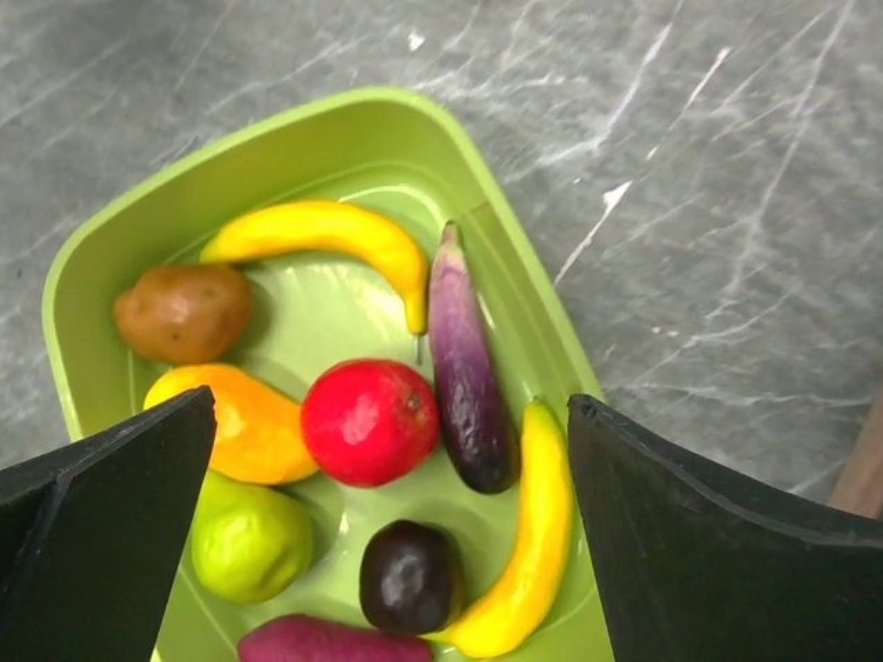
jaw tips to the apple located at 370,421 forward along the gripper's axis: 8.9 centimetres
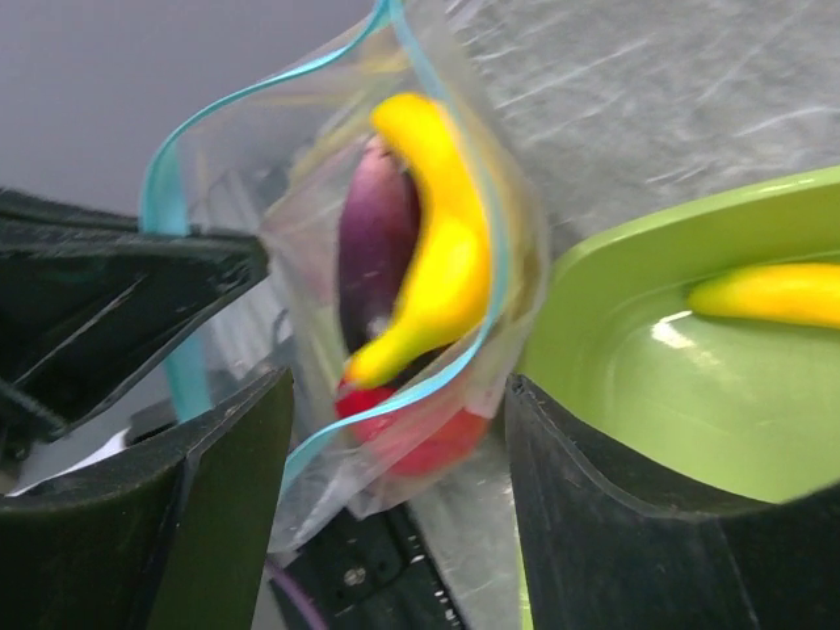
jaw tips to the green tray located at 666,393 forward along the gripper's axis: 9.3 centimetres
